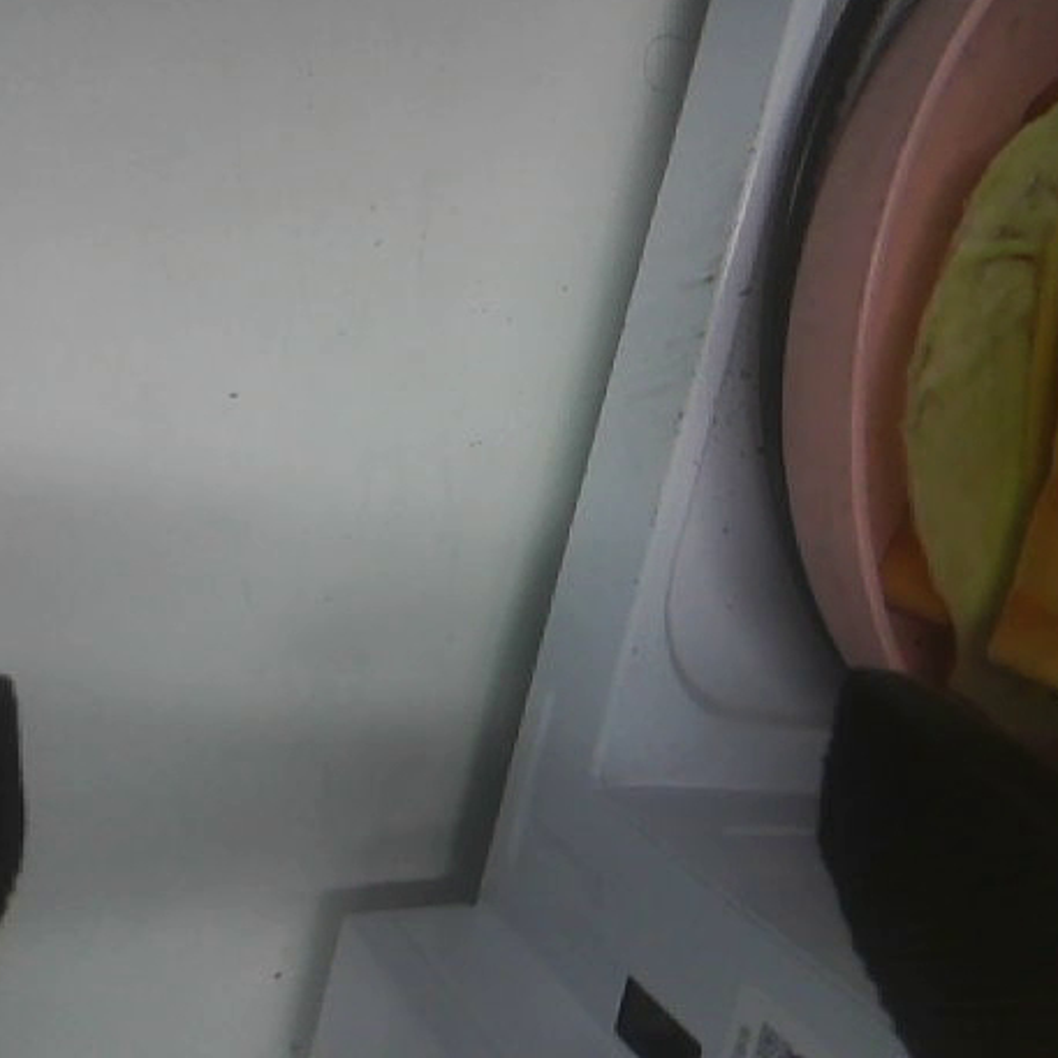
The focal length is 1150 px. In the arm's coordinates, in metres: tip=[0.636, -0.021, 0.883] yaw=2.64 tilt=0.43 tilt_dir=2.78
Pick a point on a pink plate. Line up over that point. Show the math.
Pink plate: at (1015, 17)
Where the gripper would land: (138, 424)
Gap right in the image ≈ 0.175 m
Gap up in the image ≈ 0.081 m
Image right, in the arm's axes = (cos(yaw), sin(yaw)) = (cos(2.64), sin(2.64)) = (-0.877, 0.481)
Image up, in the arm's axes = (-sin(yaw), cos(yaw)) = (-0.481, -0.877)
Move = gap right × image right + gap up × image up = 0.175 × (-0.877, 0.481) + 0.081 × (-0.481, -0.877) = (-0.192, 0.013) m
Target = tip + move = (0.636, -0.021) + (-0.192, 0.013) = (0.444, -0.008) m
Length of the move = √((-0.192)² + 0.013²) = 0.192 m
Lined up before the move (within 0.02 m)? 0.192 ≥ 0.02, so no
